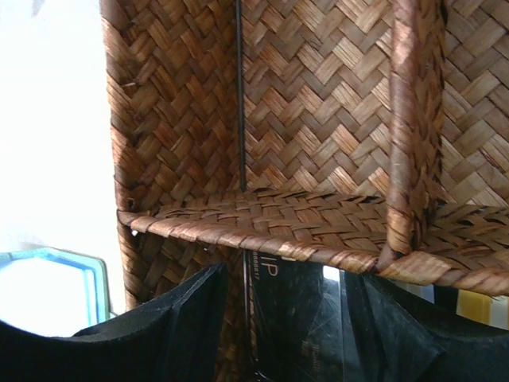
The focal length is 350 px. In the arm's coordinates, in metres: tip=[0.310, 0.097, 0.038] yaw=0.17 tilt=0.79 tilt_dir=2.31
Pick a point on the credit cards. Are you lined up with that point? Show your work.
Credit cards: pixel (290, 306)
Going straight down, the gripper lands at: (313, 263)
Error right in the picture ≈ -0.014 m
Error up in the picture ≈ -0.025 m
Picture right, in the arm's axes = (cos(yaw), sin(yaw)) = (cos(0.17), sin(0.17)) = (0.986, 0.169)
Picture up, in the arm's axes = (-sin(yaw), cos(yaw)) = (-0.169, 0.986)
Move = error right * picture right + error up * picture up = -0.014 * (0.986, 0.169) + (-0.025) * (-0.169, 0.986) = (-0.010, -0.027) m
Goal = tip + move = (0.310, 0.097) + (-0.010, -0.027) = (0.300, 0.070) m
Distance to move = sqrt((-0.010)^2 + (-0.027)^2) = 0.029 m
Lined up (within 0.02 m)? 0.029 >= 0.02, so no
